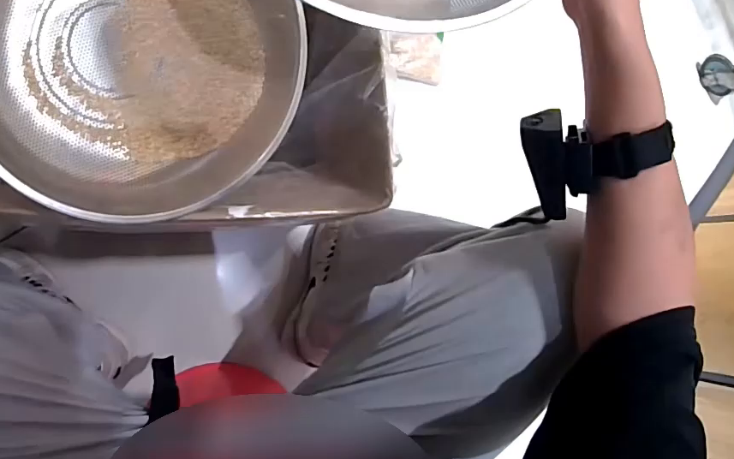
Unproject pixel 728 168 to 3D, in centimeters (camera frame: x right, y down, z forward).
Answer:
(94.6, -11.1, 111.1)

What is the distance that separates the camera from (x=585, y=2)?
0.942ft

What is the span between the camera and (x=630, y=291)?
0.311m

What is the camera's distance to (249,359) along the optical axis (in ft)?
2.600

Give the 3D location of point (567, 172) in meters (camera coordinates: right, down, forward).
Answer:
(0.134, -0.033, 0.327)

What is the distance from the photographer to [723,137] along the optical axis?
1.226 meters

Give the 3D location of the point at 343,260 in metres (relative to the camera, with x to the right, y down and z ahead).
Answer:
(-0.031, 0.043, 0.723)

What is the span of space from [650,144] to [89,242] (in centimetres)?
72.9

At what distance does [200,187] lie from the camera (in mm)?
490

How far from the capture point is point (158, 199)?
1.567 ft

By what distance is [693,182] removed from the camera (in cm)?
113.7

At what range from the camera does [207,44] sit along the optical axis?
543 mm

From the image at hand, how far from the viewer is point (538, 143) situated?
0.325 meters
